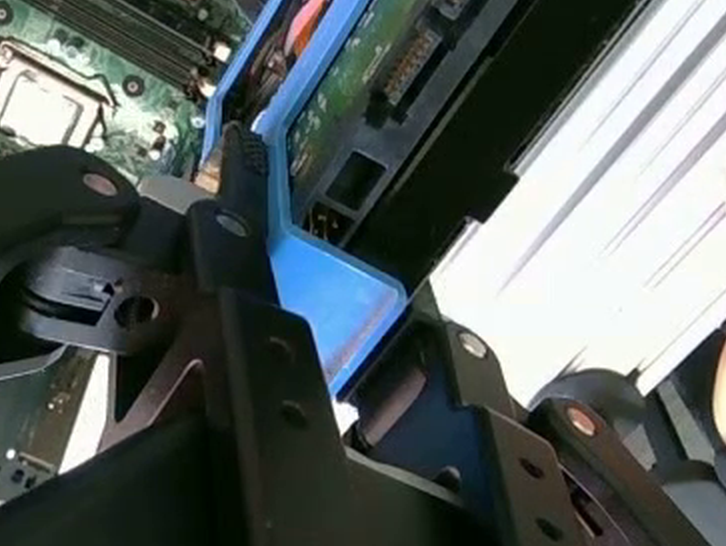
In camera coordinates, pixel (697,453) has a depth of 93 cm.
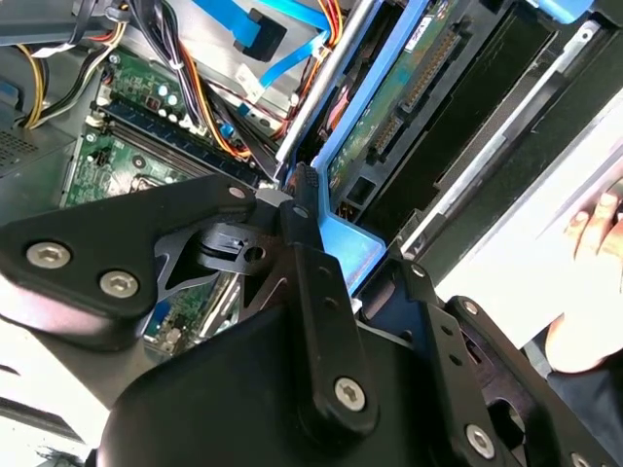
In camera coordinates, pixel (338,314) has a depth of 8 cm.
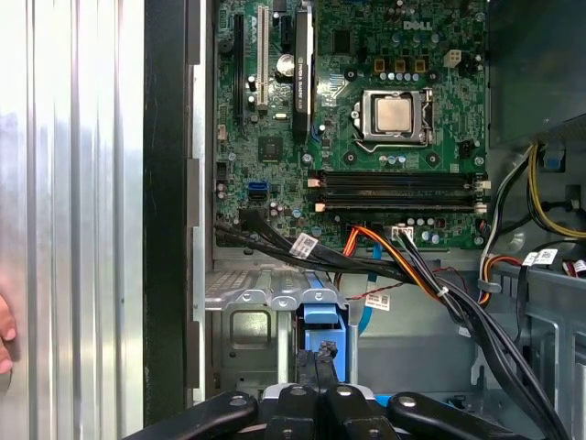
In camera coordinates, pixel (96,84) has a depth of 33 cm.
